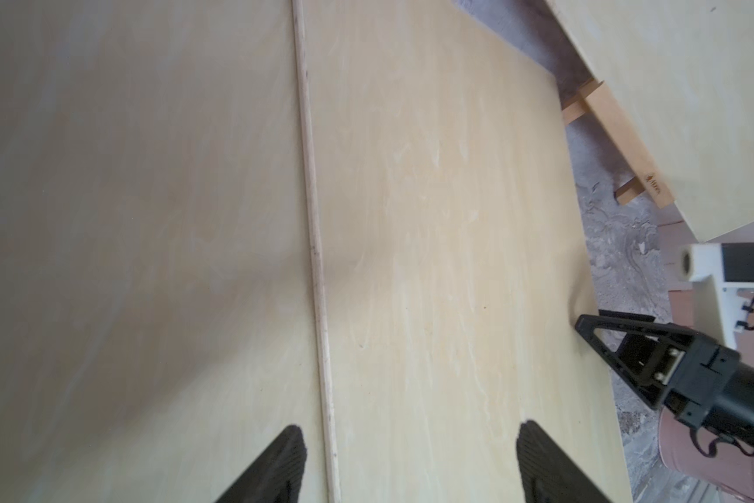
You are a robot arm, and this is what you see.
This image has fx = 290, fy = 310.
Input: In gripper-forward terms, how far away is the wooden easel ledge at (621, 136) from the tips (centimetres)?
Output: 28.7
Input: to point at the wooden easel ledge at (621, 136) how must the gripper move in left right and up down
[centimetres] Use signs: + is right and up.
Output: 23.1, 6.3
